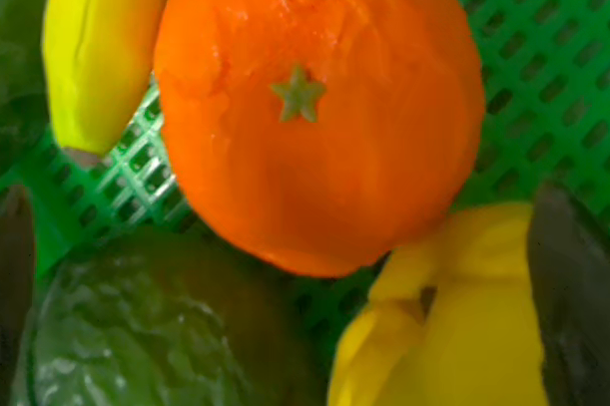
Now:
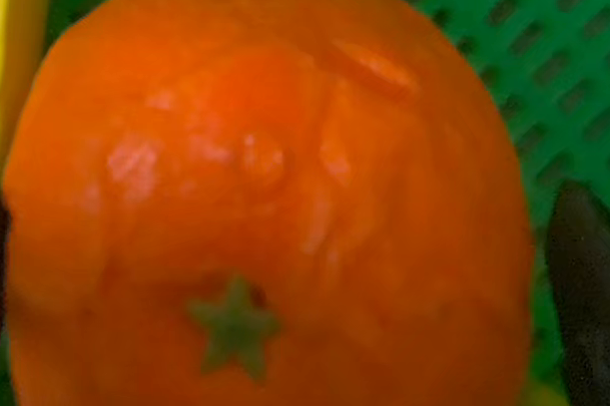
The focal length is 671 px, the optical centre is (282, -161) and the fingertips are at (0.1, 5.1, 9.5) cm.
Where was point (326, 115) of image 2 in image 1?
out of view
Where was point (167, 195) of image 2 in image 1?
[252, 22]
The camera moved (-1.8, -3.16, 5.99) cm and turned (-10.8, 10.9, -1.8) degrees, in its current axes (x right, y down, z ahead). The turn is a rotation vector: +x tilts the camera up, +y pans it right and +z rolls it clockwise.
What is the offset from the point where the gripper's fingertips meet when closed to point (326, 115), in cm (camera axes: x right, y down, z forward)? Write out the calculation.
In image 1: out of view, so can't triangulate
Depth by eye ≈ 7.6 cm
Right of the camera ≈ 0.5 cm
Down from the camera ≈ 2.9 cm
From the fingertips = (right, down, depth) - fingertips = (0.5, 2.9, 7.6) - (0.1, 5.1, 9.5) = (0.4, -2.2, -1.9) cm
Between the fingers? no
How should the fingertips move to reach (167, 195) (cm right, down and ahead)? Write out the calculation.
In image 1: (252, 22)
Lens distortion: small
Without the rotation = (252, 22) rotated by (10.8, -10.9, 1.8) degrees = (120, -109)
Parallax in y = -109 - 195 = -304 px
Pixels from centre = -109 - (-161) = 52 px
Depth = (focal length × move down - pixels from centre × move ahead) / parallax = (671 × (-3.16) - 52 × 5.99) / (-304) = (-2120.36 - 311.48) / (-304) = -2431.84 / (-304) = 8.0 cm
Right of the camera ≈ -1.4 cm
Down from the camera ≈ 4.0 cm
From the fingertips = (right, down, depth) - fingertips = (-1.4, 4.0, 8.0) - (0.1, 5.1, 9.5) = (-1.5, -1.1, -1.5) cm
Between the fingers? maybe
